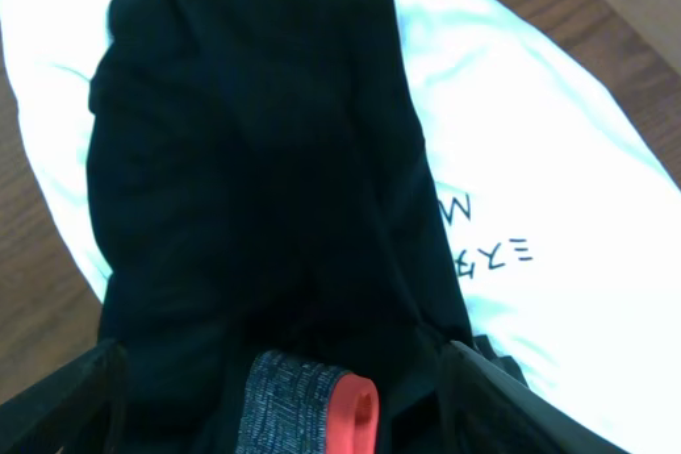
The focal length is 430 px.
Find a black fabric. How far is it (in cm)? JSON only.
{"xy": [267, 220], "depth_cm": 19.6}
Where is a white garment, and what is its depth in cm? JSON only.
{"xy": [577, 234], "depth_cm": 20.8}
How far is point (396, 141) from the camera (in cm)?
21.1
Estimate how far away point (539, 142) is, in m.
0.22
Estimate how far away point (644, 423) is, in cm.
18.1
